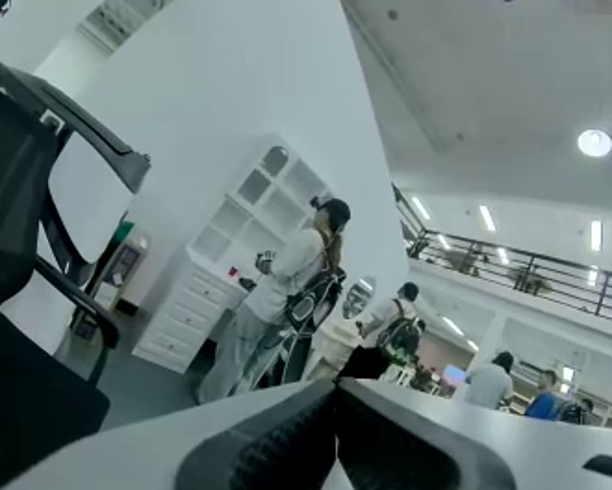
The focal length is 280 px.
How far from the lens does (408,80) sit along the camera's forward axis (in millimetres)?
5408

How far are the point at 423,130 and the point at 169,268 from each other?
6.642 m

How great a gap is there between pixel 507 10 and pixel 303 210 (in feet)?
15.018

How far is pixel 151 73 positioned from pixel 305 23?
143.7cm

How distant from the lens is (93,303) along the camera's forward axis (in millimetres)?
673

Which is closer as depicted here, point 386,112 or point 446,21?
point 446,21

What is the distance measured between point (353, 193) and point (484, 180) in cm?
469.5

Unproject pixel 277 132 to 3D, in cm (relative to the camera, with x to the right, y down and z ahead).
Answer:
(-23.8, -89.8, 214.6)

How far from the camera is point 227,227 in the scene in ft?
7.018

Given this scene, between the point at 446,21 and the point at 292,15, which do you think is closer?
the point at 292,15

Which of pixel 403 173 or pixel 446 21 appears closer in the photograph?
pixel 446 21

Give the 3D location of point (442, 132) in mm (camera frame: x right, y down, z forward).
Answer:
(3275, -2749, 6021)

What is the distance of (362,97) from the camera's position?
105.31 inches

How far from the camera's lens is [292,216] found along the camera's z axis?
2411 millimetres

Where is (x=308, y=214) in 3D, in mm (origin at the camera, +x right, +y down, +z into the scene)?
(22, -269, 2433)

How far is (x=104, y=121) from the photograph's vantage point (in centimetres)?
166.7

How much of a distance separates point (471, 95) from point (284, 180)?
16.227 ft

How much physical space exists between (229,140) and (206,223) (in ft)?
2.282

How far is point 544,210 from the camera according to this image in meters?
5.088

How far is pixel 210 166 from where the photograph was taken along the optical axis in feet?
6.919

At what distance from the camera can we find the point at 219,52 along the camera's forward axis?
192.4 centimetres

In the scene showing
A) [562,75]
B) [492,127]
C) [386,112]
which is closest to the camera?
[562,75]

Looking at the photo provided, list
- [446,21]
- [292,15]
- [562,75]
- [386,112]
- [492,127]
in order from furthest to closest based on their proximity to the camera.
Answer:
[386,112] > [492,127] > [446,21] > [562,75] > [292,15]
